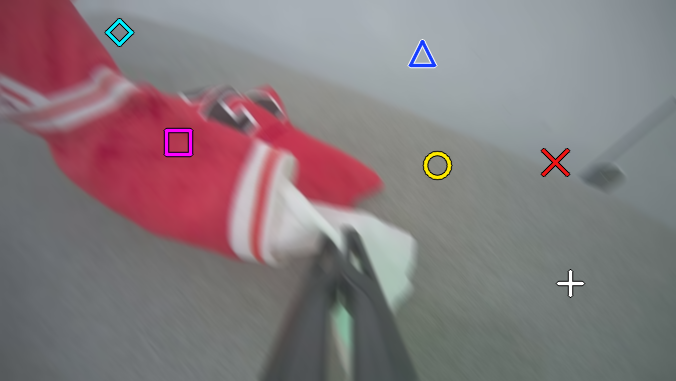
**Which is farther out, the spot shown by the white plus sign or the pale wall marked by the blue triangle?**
It's the pale wall marked by the blue triangle.

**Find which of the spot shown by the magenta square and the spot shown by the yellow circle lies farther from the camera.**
It would be the spot shown by the yellow circle.

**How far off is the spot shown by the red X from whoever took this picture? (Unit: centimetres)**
42.6 cm.

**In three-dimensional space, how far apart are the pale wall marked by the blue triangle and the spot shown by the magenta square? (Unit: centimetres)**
About 41.2 cm, straight-line.

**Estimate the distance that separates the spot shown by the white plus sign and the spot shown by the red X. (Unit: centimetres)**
Roughly 29.9 cm.

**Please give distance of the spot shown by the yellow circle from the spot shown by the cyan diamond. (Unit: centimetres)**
Straight line: 58.4 cm.

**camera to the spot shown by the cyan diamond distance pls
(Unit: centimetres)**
Depth: 44.9 cm.

